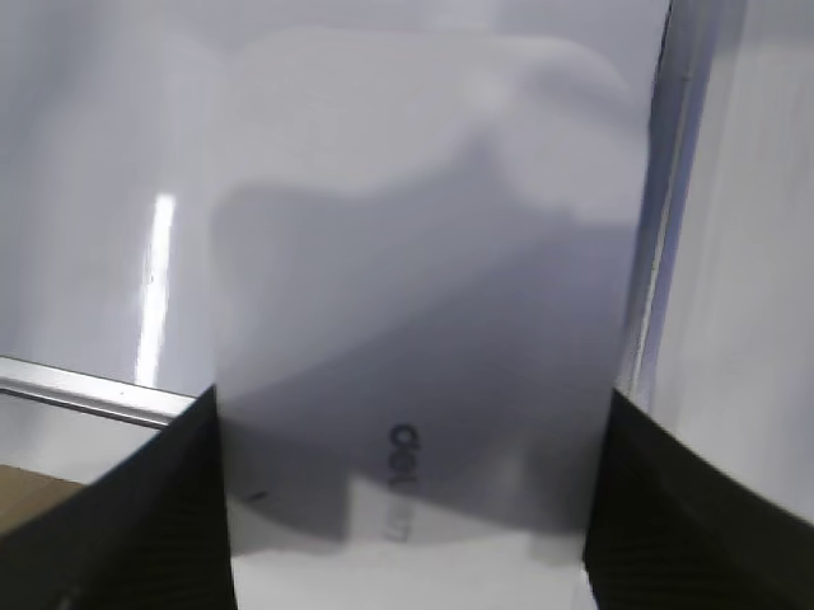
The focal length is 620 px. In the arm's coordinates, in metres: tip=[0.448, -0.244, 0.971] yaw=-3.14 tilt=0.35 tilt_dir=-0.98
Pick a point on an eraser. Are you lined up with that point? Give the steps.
Eraser: at (420, 319)
Where the gripper would land: (403, 412)
Offset right in the picture ≈ 0.008 m
Offset up in the picture ≈ 0.023 m
Picture right, in the arm's axes = (cos(yaw), sin(yaw)) = (cos(-3.14), sin(-3.14)) = (-1.000, -0.002)
Picture up, in the arm's axes = (-sin(yaw), cos(yaw)) = (0.002, -1.000)
Move = offset right * picture right + offset up * picture up = 0.008 * (-1.000, -0.002) + 0.023 * (0.002, -1.000) = (-0.008, -0.023) m
Target = tip + move = (0.448, -0.244) + (-0.008, -0.023) = (0.440, -0.267) m
Distance to move = sqrt((-0.008)^2 + (-0.023)^2) = 0.024 m
Lined up (within 0.02 m)? 0.024 >= 0.02, so no
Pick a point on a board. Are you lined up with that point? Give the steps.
Board: at (103, 191)
Where the gripper would land: (403, 412)
Offset right in the picture ≈ -0.181 m
Offset up in the picture ≈ 0.044 m
Picture right, in the arm's axes = (cos(yaw), sin(yaw)) = (cos(-3.14), sin(-3.14)) = (-1.000, -0.002)
Picture up, in the arm's axes = (-sin(yaw), cos(yaw)) = (0.002, -1.000)
Move = offset right * picture right + offset up * picture up = -0.181 * (-1.000, -0.002) + 0.044 * (0.002, -1.000) = (0.181, -0.044) m
Target = tip + move = (0.448, -0.244) + (0.181, -0.044) = (0.629, -0.288) m
Distance to move = sqrt(0.181^2 + (-0.044)^2) = 0.186 m
Lined up (within 0.02 m)? 0.186 >= 0.02, so no
